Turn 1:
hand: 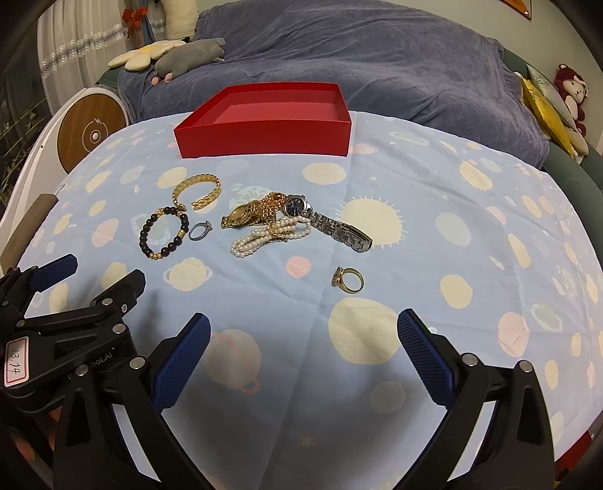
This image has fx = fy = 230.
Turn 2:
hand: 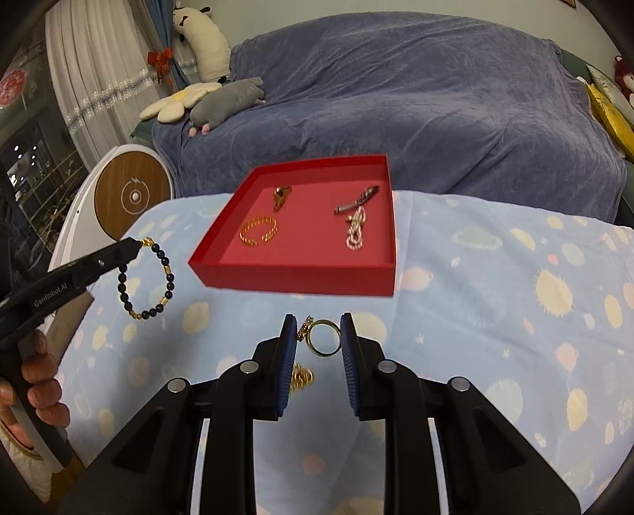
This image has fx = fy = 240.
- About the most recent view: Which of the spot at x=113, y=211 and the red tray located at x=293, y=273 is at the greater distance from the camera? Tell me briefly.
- The spot at x=113, y=211 is farther.
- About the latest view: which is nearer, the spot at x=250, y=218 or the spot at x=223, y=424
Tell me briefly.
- The spot at x=223, y=424 is closer to the camera.
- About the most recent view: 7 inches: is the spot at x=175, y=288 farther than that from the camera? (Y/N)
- Y
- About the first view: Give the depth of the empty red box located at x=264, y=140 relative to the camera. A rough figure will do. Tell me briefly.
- Depth: 11 inches.
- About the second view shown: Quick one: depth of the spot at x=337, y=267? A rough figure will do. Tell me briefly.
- Approximately 9 inches.
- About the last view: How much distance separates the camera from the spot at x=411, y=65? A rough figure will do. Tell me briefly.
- Around 31 inches.
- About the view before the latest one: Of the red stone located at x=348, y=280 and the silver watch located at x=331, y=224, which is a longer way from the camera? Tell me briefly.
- the silver watch
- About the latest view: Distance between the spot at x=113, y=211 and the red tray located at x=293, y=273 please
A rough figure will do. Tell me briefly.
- I get 42 inches.
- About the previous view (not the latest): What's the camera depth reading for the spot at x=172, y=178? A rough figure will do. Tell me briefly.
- Roughly 10 inches.
